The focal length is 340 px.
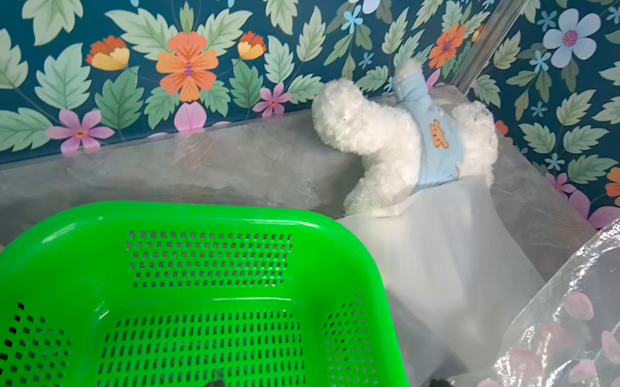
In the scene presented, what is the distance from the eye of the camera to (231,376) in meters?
0.30

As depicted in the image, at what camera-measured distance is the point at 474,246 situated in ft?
1.43

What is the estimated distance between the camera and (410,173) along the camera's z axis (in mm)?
433

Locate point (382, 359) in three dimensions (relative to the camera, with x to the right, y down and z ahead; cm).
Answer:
(5.3, 11.3, 24.2)

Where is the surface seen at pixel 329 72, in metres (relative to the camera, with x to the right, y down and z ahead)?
(0.032, -0.180, 0.549)

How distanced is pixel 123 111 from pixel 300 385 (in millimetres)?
352

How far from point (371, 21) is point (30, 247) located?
0.48m

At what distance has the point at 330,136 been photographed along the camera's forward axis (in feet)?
1.29

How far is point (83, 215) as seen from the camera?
0.838 feet

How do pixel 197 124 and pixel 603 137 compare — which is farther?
pixel 603 137

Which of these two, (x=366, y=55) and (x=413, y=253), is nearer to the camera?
(x=413, y=253)

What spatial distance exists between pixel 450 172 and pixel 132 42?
40.4 cm

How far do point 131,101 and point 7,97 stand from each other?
0.11m

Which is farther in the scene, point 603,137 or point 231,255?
point 603,137

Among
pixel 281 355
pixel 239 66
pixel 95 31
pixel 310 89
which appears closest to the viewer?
pixel 281 355

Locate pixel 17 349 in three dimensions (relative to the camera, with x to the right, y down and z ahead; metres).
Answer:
(-0.186, 0.094, 0.230)

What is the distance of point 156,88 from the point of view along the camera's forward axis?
0.43 m

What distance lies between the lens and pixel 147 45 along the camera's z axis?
0.39m

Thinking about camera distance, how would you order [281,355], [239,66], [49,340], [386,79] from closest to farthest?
[49,340] < [281,355] < [239,66] < [386,79]

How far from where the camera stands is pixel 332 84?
0.38 metres

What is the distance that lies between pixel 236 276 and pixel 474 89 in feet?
2.26

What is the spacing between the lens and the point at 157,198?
1.300ft

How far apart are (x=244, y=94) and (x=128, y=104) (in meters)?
0.14
